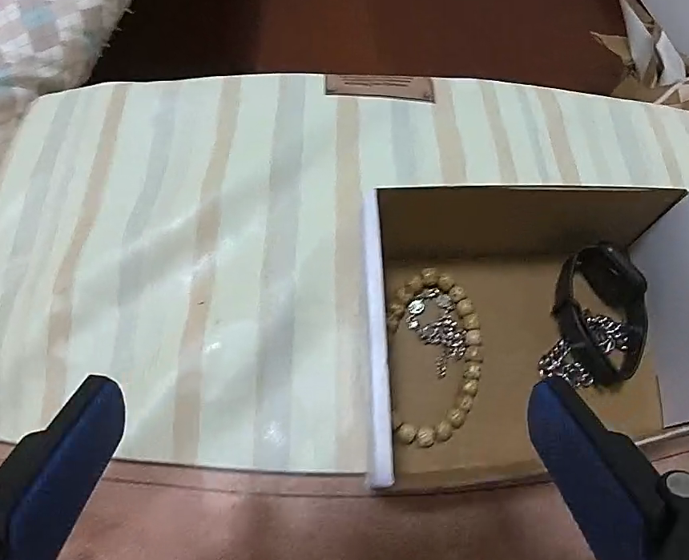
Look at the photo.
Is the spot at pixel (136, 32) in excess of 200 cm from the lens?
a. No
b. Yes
a
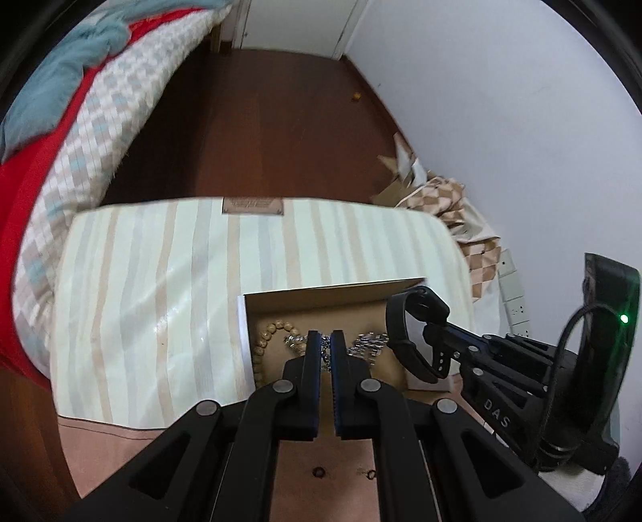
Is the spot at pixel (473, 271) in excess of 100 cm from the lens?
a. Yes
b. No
b
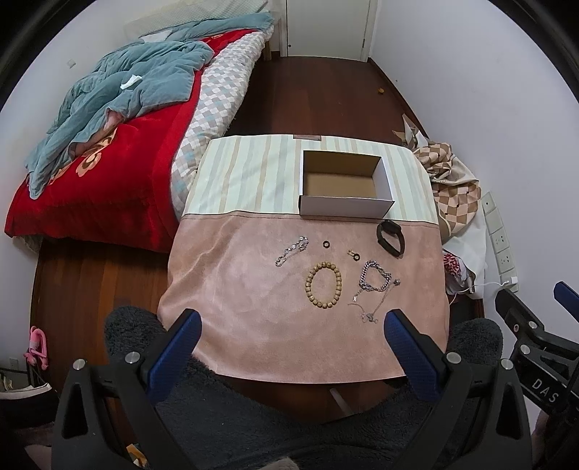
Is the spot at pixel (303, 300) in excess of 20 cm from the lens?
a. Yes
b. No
a
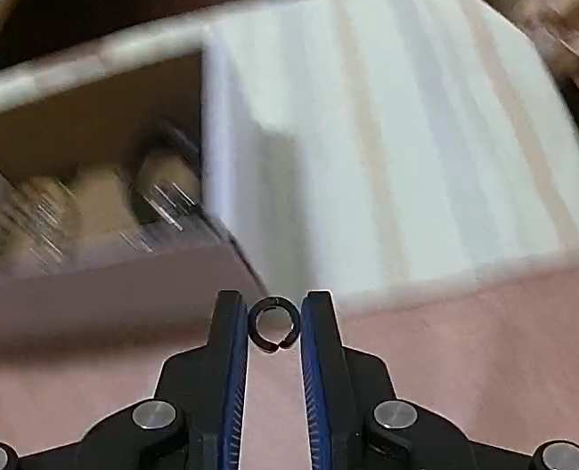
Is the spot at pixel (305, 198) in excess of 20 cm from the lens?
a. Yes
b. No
a
